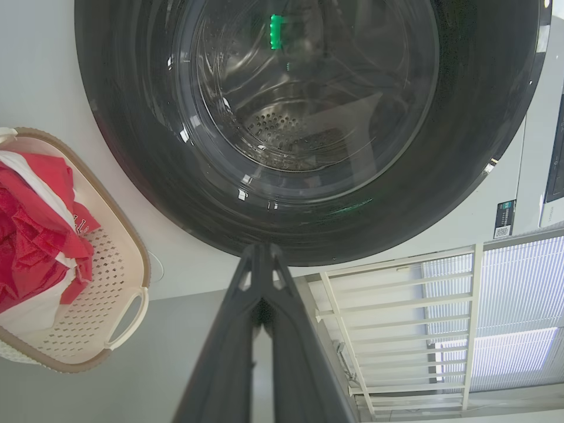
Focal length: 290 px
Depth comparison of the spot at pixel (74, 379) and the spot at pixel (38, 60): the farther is the spot at pixel (74, 379).
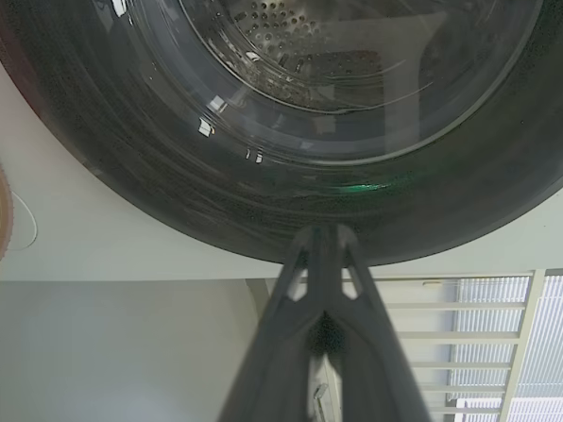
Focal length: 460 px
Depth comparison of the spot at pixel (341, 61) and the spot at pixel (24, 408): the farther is the spot at pixel (24, 408).
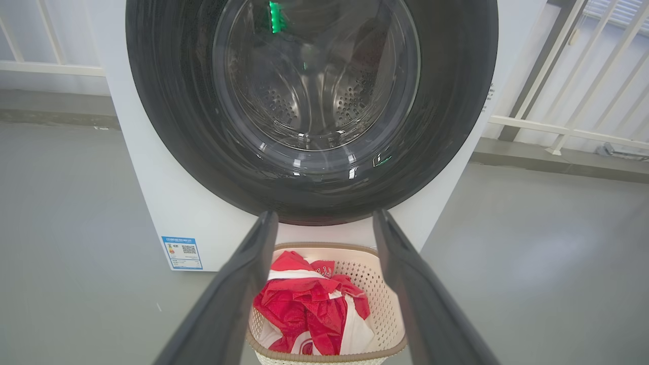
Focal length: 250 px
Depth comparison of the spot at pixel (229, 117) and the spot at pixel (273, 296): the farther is the spot at pixel (273, 296).
